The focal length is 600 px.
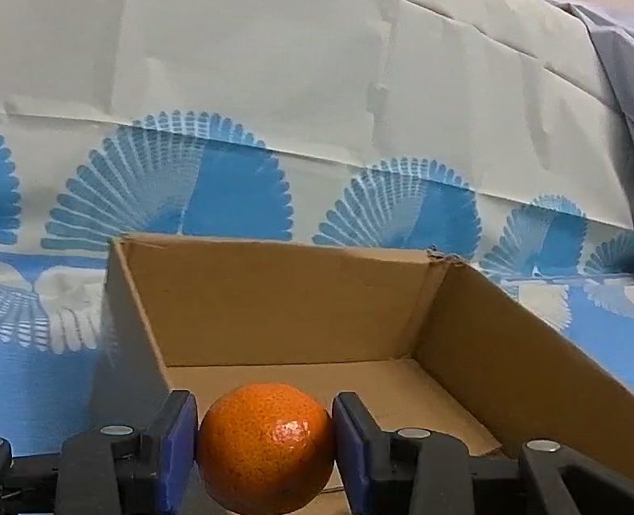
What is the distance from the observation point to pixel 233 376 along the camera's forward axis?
442 millimetres

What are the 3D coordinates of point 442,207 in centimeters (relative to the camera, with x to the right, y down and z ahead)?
(16.9, -6.7, 79.1)

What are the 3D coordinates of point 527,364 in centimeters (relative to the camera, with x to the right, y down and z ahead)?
(15.9, 7.9, 42.4)

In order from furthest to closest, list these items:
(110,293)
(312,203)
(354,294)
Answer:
(312,203) > (354,294) > (110,293)

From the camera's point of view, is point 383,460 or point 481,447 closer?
point 383,460

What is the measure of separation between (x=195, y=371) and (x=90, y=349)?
0.317ft

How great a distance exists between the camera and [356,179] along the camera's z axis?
71.6cm

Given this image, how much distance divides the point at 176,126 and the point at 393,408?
34.4cm

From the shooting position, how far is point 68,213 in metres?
0.542

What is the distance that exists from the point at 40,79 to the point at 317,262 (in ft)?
1.034

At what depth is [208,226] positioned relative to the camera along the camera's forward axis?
2.077 feet

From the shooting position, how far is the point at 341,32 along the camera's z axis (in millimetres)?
661

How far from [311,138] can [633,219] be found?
2.396ft

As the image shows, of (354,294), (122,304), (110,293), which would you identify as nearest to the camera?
(122,304)

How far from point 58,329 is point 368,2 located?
506 millimetres

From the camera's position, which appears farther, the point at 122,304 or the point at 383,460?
the point at 122,304

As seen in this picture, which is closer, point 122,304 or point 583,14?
point 122,304

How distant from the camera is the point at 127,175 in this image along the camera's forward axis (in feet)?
1.855

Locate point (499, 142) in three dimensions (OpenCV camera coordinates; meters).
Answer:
(0.266, -0.165, 0.828)

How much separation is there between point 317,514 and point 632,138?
96.5cm

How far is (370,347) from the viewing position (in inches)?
19.91

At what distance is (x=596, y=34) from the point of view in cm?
92.4

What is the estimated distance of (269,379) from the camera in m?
0.452
